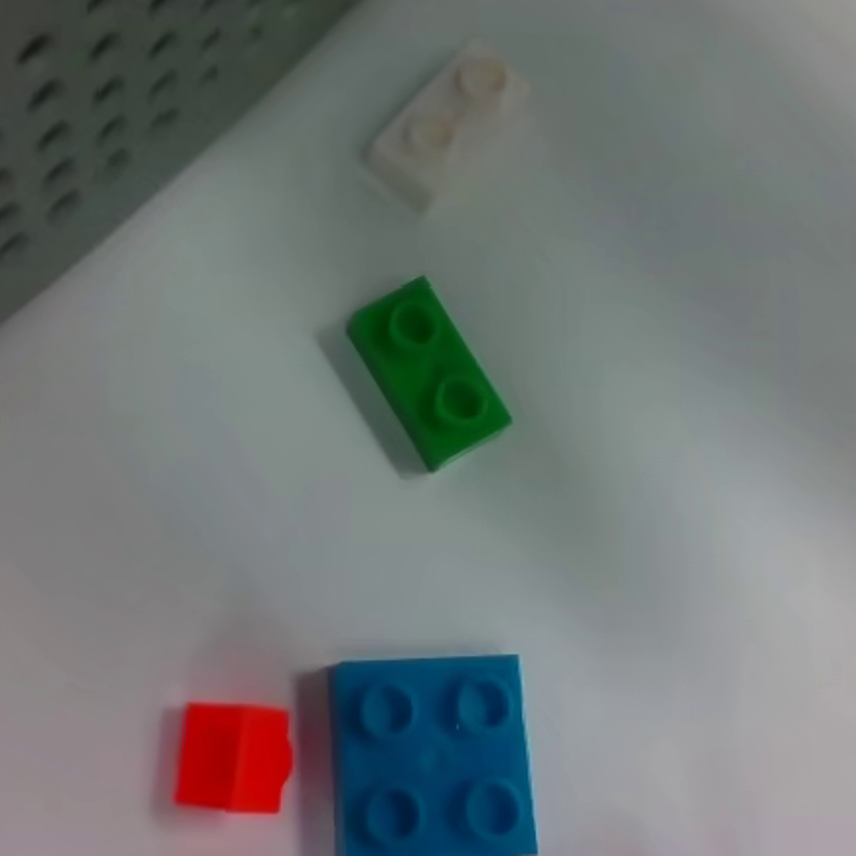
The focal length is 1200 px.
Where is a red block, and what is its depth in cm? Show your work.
Pixel: (236, 746)
Edges: (180, 752), (292, 764)
Apparent size = sqrt((292 - 180)^2 + (764 - 752)^2) = 113 px
True size: about 1.8 cm
Depth = focal length * true size / apparent size = 1200 * 1.8 / 113 = 19.1 cm
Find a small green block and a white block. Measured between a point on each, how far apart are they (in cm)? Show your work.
Small green block: pixel (437, 390), depth: about 20.7 cm
White block: pixel (477, 95), depth: about 22.4 cm
Offset in the image plane: about 5.5 cm
Depth offset = 22.4 - 20.7 = 1.7 cm
Total distance = sqrt(offset in the image plane^2 + depth offset^2) = sqrt(5.5^2 + 1.7^2) = 5.8 cm
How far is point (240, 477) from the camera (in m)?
0.210
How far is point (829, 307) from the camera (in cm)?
23.5
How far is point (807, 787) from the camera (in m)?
0.210
